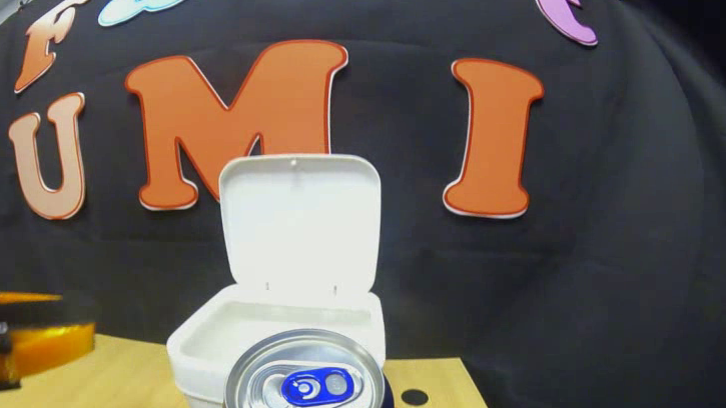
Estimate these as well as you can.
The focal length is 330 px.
Query: Give an estimate of the distance between the point at 470,161 and the pop can at 306,401.
A: 0.932m
B: 0.451m
Result: B
Query: Of the two, the pop can at 306,401 and the point at 164,384, which one is farther back?
A: the pop can at 306,401
B: the point at 164,384
Result: B
Query: how far between the point at 164,384 and the point at 243,294
A: 0.360m
B: 0.190m
Result: A
Query: How far do you reckon the point at 306,239 is from the point at 112,215?
A: 0.398m
B: 0.794m
Result: A
Query: For this image, determine the depth of the point at 306,239.
A: 0.367m
B: 0.170m
Result: A
Query: Work out how far the point at 495,380 is from the camera's viewpoint.
A: 0.318m
B: 0.573m
Result: B
Query: If I'm looking through this camera, how far away is the point at 470,161?
A: 0.218m
B: 0.468m
C: 0.686m
D: 0.320m
Result: B
Query: In this picture, how far from the camera is the point at 243,294?
A: 0.977m
B: 0.597m
C: 0.365m
Result: C
